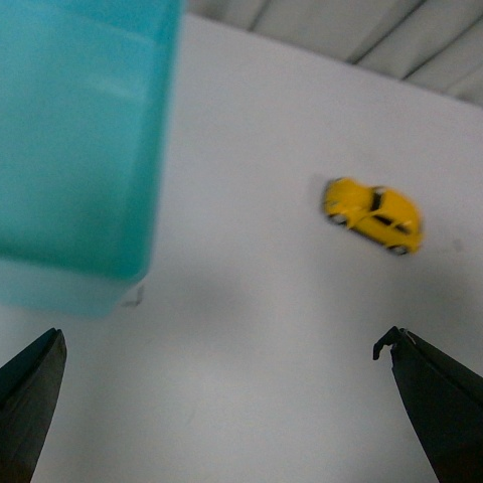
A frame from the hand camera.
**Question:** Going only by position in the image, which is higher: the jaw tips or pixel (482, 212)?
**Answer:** pixel (482, 212)

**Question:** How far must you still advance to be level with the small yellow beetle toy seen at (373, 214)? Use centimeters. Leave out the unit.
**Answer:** 26.1

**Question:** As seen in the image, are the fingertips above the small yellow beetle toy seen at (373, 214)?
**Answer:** no

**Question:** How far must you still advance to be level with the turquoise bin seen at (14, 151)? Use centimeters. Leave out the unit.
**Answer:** 24.7

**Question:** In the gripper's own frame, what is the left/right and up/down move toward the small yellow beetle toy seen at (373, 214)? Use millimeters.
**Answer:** right: 168, down: 91

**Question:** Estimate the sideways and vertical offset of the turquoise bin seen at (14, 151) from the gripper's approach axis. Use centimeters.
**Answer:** left: 14.8, down: 2.7

